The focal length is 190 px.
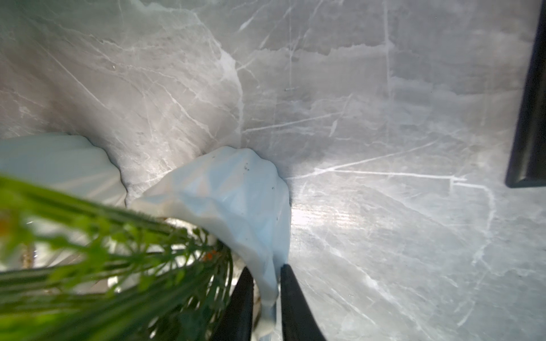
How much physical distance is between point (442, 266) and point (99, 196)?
27.5 cm

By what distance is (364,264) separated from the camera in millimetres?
160

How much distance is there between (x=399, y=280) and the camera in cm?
15.9

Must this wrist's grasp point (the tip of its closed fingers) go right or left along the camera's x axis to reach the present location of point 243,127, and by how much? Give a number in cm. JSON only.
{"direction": "left", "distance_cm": 1.9}

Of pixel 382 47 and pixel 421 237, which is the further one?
pixel 421 237

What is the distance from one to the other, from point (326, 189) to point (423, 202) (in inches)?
2.71

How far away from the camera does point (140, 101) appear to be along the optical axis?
0.493 feet

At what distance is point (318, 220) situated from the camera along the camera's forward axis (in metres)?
0.155

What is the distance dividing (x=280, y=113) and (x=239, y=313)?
0.110 metres

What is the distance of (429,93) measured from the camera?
119mm

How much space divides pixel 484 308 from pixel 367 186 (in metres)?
0.138

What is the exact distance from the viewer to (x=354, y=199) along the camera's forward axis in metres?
0.146

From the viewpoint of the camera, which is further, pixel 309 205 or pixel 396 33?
pixel 309 205

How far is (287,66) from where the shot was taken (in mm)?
127

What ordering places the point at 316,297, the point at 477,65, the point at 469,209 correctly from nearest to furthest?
the point at 477,65 < the point at 469,209 < the point at 316,297

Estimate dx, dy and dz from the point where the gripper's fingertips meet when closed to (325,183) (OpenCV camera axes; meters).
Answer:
(0.043, -0.039, 0.051)

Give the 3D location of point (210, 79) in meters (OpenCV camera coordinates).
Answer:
(-0.041, -0.059, 0.137)

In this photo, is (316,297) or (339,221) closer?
(339,221)

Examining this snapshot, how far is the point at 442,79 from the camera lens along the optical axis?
11.6 centimetres

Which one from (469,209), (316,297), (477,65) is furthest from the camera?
(316,297)

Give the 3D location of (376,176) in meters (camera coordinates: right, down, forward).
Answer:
(0.079, 0.006, 0.138)

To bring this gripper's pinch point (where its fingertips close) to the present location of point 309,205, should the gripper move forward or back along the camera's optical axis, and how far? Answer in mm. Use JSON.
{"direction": "forward", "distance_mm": 58}

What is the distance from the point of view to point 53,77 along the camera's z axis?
0.514ft

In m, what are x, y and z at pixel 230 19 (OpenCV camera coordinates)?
(-0.024, -0.090, 0.125)

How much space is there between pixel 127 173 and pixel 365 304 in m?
0.241

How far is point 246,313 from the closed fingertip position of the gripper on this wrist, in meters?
0.029

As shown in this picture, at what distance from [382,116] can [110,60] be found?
0.658 feet
